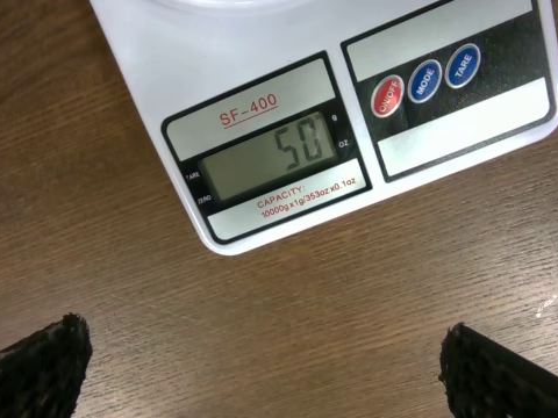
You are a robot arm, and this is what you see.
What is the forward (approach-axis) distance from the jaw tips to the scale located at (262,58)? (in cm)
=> 7.9cm
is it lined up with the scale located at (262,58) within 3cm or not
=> No
